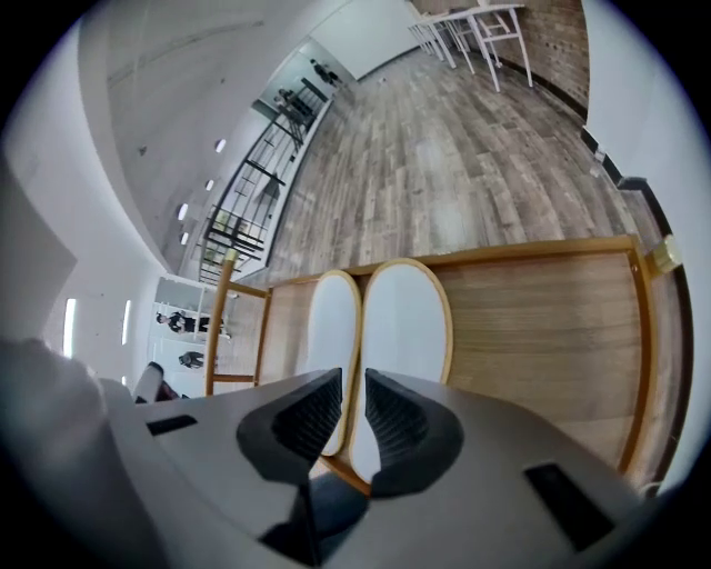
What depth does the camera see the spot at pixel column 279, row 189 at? Approximately 2869 millimeters
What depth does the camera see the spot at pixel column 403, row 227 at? Approximately 1017 millimeters
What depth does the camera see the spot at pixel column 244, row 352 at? Approximately 2314 millimeters
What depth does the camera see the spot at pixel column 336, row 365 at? Approximately 225 millimeters
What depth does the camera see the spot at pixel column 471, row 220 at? Approximately 747 millimeters
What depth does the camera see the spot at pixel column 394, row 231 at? Approximately 1056 millimeters
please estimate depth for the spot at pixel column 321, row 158 Approximately 2271 millimeters
